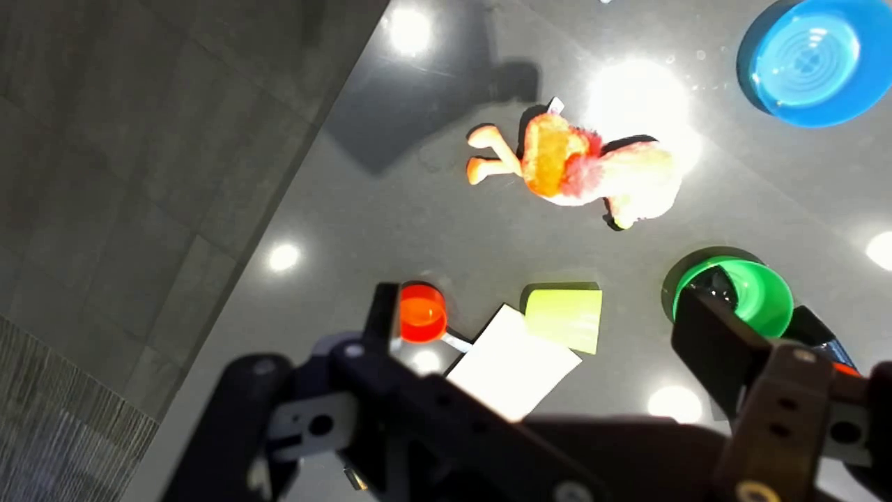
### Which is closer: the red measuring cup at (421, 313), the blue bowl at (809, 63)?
the blue bowl

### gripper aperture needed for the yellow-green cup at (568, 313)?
about 3.3 inches

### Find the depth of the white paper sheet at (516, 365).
about 27.5 inches

